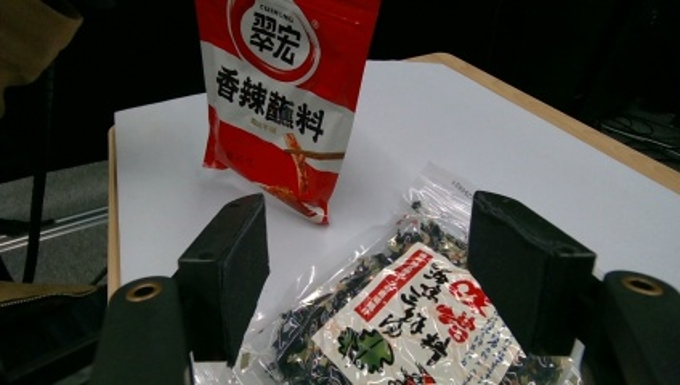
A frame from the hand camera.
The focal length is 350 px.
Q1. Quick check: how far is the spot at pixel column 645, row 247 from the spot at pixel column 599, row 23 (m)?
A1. roughly 1.336 m

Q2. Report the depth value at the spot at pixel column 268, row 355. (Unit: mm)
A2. Close to 219 mm.

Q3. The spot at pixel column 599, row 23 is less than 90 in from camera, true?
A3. Yep

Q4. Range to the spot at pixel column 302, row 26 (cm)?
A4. It's about 24.1 cm away.

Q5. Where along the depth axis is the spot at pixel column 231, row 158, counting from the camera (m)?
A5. Close to 0.319 m.

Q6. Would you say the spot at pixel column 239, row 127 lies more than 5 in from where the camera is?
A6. Yep

